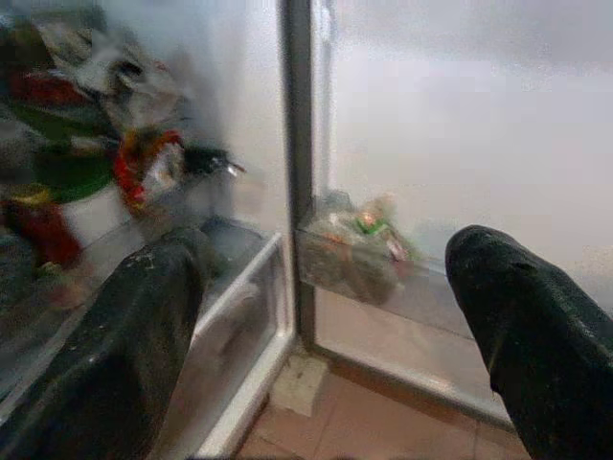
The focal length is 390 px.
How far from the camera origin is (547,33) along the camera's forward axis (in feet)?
1.238

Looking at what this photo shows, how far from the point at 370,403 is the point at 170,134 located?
2.252ft

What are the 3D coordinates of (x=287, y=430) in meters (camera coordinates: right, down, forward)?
(-0.044, 0.425, 0.816)

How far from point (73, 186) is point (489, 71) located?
0.504 metres

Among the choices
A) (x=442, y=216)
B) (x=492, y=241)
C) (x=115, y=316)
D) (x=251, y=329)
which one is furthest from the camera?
(x=251, y=329)

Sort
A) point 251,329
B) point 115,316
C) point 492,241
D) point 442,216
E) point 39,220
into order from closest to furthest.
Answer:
point 115,316
point 492,241
point 39,220
point 442,216
point 251,329

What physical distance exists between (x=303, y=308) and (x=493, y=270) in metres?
0.730

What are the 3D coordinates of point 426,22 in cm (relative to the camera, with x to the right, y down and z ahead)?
(12.7, -22.0, 41.9)

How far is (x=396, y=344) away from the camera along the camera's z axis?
0.732m

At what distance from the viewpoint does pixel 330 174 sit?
57.9 centimetres

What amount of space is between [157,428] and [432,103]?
463 millimetres

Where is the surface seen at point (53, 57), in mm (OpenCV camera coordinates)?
(-346, -230, 530)

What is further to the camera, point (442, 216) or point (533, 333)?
point (442, 216)

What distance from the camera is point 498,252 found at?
0.280 ft

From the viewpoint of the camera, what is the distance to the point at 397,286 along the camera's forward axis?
0.490 meters

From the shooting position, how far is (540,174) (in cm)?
44.6

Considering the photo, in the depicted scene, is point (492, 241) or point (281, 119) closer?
point (492, 241)

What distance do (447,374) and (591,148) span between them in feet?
1.523

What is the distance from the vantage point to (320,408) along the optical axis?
2.790 ft

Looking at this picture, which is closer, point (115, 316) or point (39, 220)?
point (115, 316)

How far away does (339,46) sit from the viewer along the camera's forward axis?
477 mm

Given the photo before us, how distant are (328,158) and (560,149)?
0.933ft

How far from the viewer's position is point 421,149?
1.626 feet
